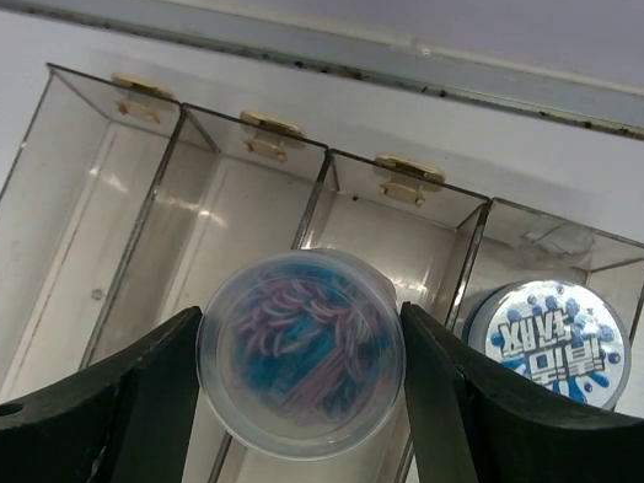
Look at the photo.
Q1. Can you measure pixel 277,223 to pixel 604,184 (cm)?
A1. Close to 19.8 centimetres.

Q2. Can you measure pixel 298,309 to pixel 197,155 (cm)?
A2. Close to 17.8 centimetres.

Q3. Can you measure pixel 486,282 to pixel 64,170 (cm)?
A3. Close to 26.4 centimetres.

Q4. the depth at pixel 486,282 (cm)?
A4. Maybe 28.3 centimetres.

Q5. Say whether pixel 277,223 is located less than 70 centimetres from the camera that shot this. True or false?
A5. true

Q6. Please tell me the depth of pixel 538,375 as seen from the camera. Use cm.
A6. That's 20.4 centimetres.

